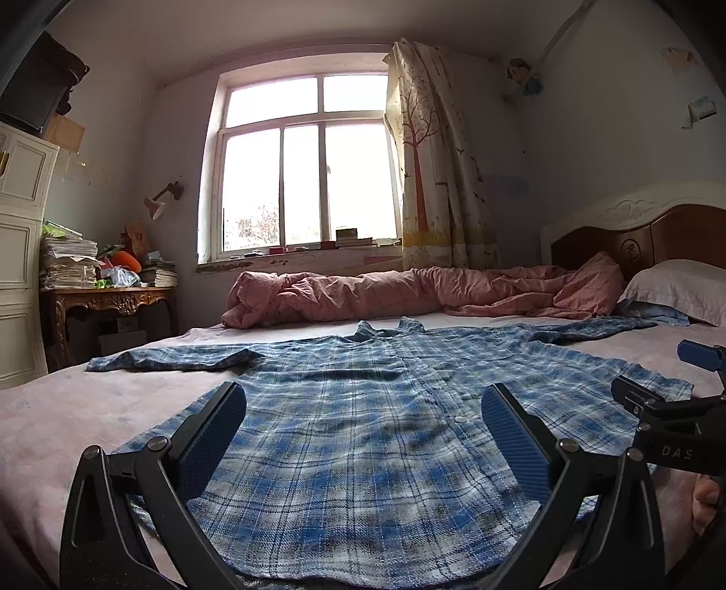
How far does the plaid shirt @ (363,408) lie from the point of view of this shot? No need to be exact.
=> about 30 centimetres
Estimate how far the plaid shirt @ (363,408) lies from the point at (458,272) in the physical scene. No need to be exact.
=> about 102 centimetres
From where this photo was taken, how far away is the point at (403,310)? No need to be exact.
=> about 119 centimetres
